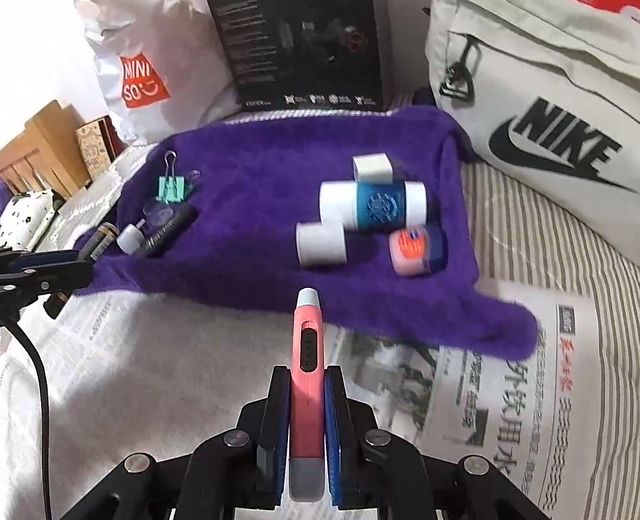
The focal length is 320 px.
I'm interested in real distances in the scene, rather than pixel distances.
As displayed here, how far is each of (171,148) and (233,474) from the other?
390 mm

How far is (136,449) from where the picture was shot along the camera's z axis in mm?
158

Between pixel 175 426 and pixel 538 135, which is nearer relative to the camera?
pixel 175 426

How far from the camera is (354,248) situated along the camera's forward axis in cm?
23.3

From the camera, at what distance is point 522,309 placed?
15.7 centimetres

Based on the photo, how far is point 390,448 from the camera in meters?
0.070

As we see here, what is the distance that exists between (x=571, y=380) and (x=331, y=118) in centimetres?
31.0

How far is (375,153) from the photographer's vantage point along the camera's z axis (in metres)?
0.306

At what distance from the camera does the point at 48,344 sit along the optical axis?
227 millimetres

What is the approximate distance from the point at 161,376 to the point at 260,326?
3.22 inches

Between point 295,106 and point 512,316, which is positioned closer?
point 512,316

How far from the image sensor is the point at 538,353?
6.31 inches

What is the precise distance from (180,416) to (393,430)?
13.3 centimetres

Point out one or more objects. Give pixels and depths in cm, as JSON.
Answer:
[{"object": "newspaper", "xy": [483, 409], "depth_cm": 15.0}]

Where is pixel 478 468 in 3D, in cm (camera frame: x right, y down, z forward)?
(4.1, 5.0, 6.0)

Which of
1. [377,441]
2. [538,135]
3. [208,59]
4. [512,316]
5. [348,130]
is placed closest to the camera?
[377,441]

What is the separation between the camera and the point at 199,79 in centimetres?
37.7

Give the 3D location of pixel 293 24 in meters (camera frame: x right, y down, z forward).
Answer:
(-0.028, -0.290, 0.314)
